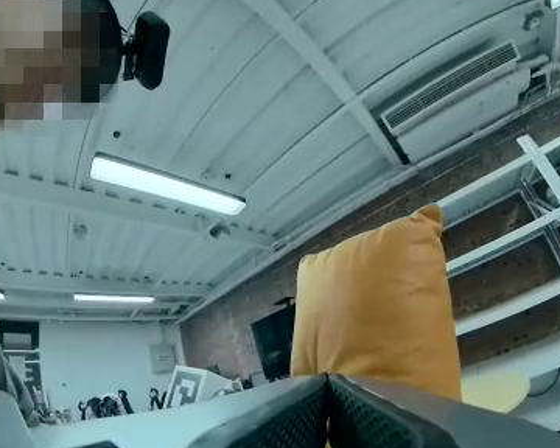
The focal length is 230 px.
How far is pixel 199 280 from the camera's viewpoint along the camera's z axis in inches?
164.94

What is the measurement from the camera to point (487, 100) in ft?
4.646

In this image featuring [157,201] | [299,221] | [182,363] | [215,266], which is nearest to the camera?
[157,201]

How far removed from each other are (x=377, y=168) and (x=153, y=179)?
2.187m

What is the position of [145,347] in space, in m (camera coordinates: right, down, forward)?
(-2.958, 2.458, 4.396)

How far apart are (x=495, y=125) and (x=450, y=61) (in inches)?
29.21

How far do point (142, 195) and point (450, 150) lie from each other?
2.910 meters

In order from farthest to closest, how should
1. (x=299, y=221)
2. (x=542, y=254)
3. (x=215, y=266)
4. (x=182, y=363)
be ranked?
1. (x=182, y=363)
2. (x=215, y=266)
3. (x=299, y=221)
4. (x=542, y=254)

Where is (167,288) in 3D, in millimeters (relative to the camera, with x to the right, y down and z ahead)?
(-1981, 1051, 3922)

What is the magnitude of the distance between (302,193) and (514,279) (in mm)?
2293

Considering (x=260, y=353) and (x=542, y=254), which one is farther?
(x=260, y=353)

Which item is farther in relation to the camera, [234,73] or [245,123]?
[245,123]

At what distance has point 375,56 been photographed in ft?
4.801

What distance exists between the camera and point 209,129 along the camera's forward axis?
5.899 feet

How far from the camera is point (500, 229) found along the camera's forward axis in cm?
145.7

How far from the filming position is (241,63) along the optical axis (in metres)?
1.421

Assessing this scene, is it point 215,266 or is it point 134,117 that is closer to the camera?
point 134,117

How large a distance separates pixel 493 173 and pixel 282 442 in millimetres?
1814

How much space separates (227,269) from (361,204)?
252.7cm

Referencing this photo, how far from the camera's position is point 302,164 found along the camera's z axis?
2.328 m

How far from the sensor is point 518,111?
1427 millimetres

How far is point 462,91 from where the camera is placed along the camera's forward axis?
1.381 m

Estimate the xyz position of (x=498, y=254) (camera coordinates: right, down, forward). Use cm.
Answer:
(176.0, 18.8, 139.3)
